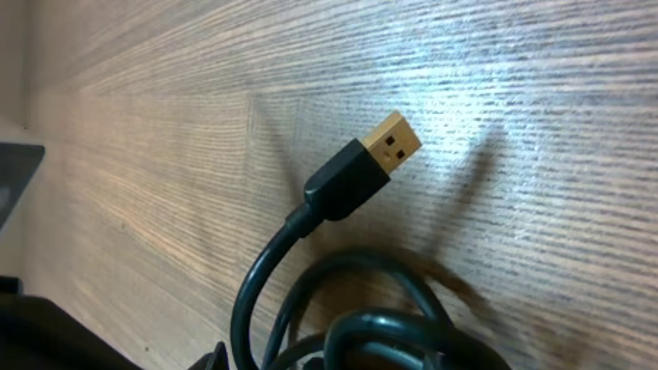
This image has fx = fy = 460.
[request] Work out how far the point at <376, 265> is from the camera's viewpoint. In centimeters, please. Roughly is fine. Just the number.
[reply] 15
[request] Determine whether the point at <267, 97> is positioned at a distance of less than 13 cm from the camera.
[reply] No
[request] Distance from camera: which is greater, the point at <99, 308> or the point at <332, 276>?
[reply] point at <99, 308>
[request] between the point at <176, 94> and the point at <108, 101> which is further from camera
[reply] point at <108, 101>
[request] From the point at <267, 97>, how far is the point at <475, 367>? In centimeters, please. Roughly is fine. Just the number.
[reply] 14
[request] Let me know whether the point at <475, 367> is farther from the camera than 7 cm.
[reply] Yes
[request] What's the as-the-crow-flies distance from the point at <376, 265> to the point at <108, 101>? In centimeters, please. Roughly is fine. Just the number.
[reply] 31
